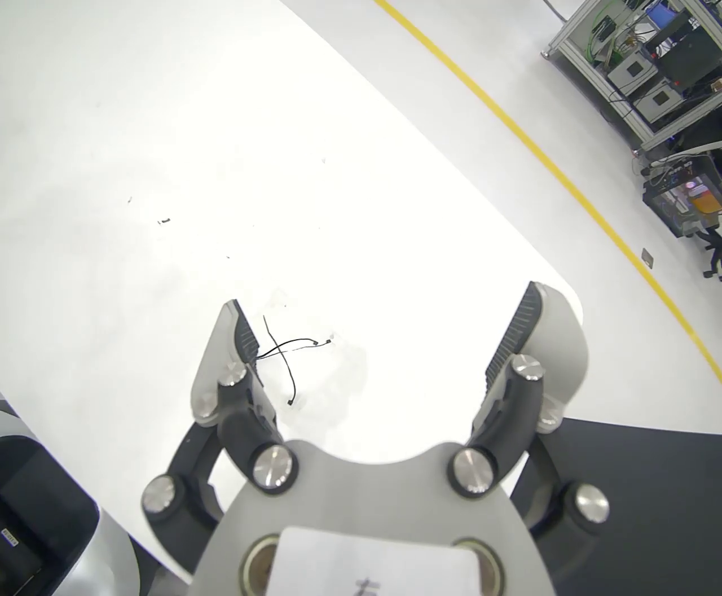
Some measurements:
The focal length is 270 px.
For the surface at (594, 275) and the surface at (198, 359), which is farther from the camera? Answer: The surface at (594, 275)
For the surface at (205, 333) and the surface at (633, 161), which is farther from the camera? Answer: The surface at (633, 161)
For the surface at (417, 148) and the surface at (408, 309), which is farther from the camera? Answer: The surface at (417, 148)
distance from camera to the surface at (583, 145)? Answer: About 80.3 inches
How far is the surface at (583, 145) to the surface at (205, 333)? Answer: About 111.4 inches
